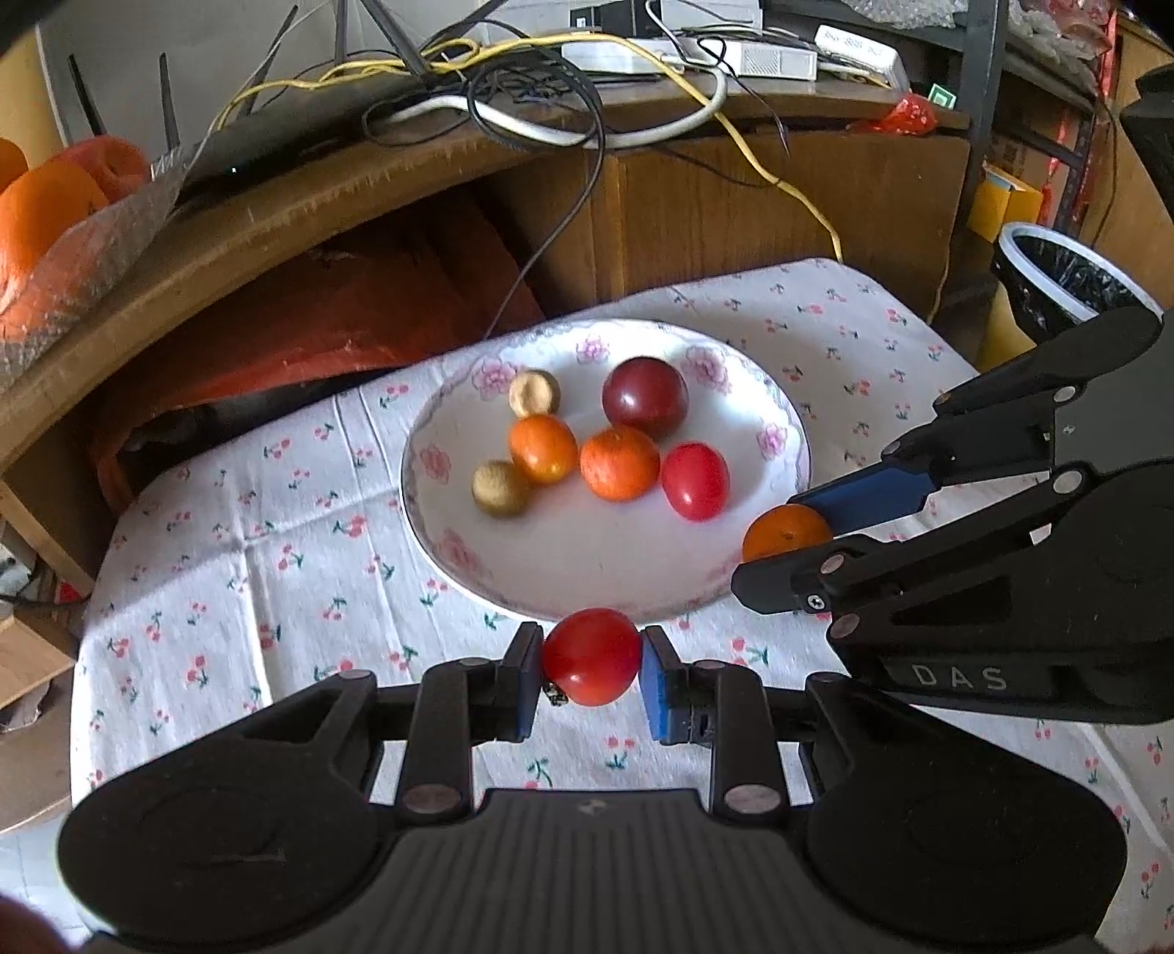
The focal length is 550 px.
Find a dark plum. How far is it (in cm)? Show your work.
Pixel: (644, 398)
Edges: (604, 381), (688, 408)
Apparent size = sqrt((688 - 604)**2 + (408 - 381)**2) = 88 px
Actual size ~ 4.2 cm
Depth = focal length * actual size / apparent size = 550 * 4.2 / 88 = 26.2 cm
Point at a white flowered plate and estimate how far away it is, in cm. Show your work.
Pixel: (579, 573)
Edges: (402, 465), (808, 475)
Apparent size = sqrt((808 - 402)**2 + (475 - 465)**2) = 406 px
Actual size ~ 17.8 cm
Depth = focal length * actual size / apparent size = 550 * 17.8 / 406 = 24.1 cm
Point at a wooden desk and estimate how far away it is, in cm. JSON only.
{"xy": [308, 197], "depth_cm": 19.4}
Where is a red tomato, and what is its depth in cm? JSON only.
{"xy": [591, 654], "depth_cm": 14.0}
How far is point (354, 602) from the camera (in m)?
0.230
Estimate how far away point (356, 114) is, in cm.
25.5
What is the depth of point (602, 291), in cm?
36.7
